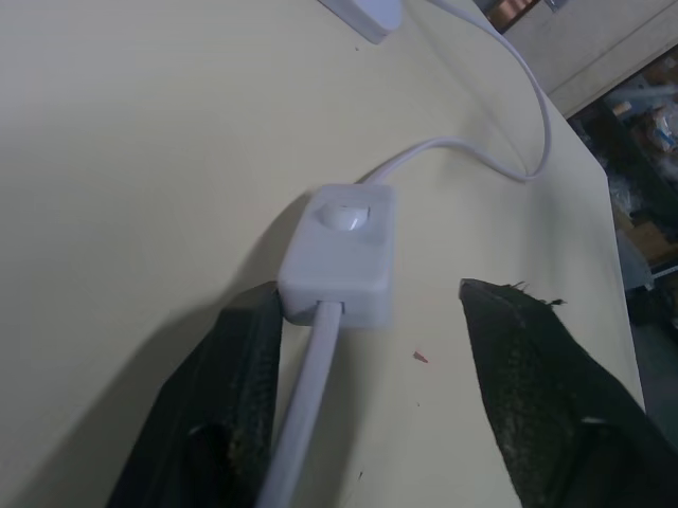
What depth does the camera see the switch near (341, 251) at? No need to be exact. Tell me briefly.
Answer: In camera coordinates, the switch near (341, 251) has a depth of 10 cm.
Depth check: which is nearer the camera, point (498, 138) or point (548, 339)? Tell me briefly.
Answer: Of point (548, 339) and point (498, 138), the one nearer the lens is point (548, 339).
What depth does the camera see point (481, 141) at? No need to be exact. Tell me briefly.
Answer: Relative to the camera, point (481, 141) sits at a depth of 30 cm.
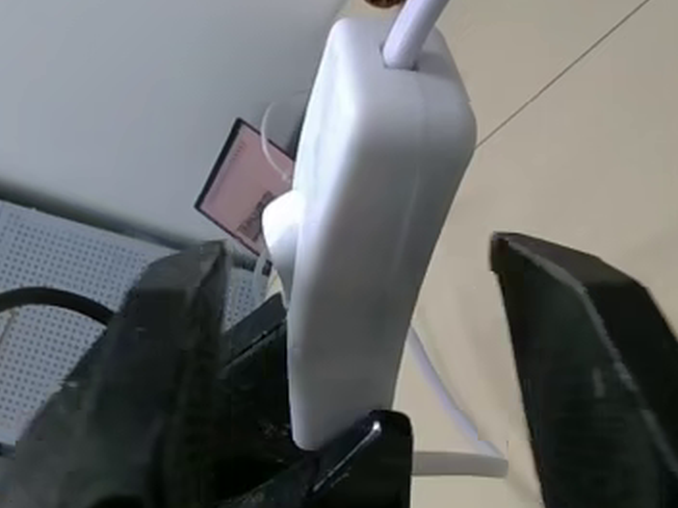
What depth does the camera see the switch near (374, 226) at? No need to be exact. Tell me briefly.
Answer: In camera coordinates, the switch near (374, 226) has a depth of 8 cm.
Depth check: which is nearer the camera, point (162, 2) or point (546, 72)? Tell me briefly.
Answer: Of point (546, 72) and point (162, 2), the one nearer the lens is point (546, 72).
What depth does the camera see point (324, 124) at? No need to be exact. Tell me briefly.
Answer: Relative to the camera, point (324, 124) sits at a depth of 8 cm.
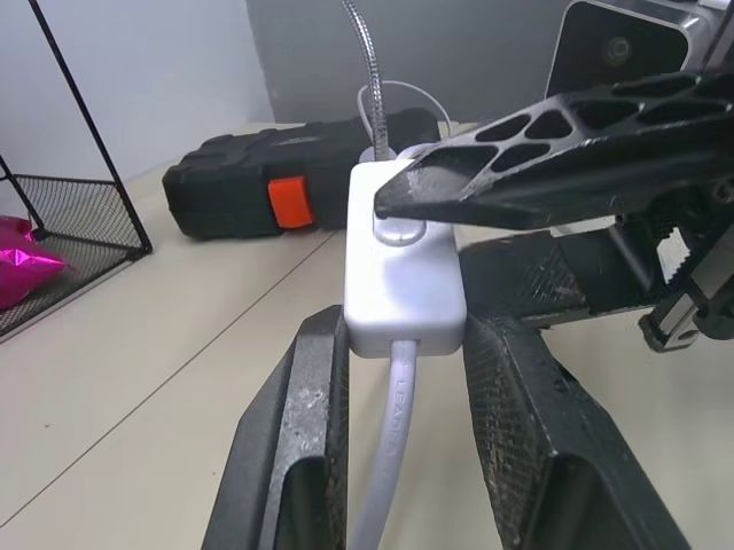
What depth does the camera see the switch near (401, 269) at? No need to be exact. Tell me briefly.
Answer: In camera coordinates, the switch near (401, 269) has a depth of 9 cm.
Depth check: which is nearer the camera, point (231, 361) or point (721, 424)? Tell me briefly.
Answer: Of point (721, 424) and point (231, 361), the one nearer the lens is point (721, 424).
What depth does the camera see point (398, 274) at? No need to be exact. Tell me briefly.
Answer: Relative to the camera, point (398, 274) sits at a depth of 9 cm.
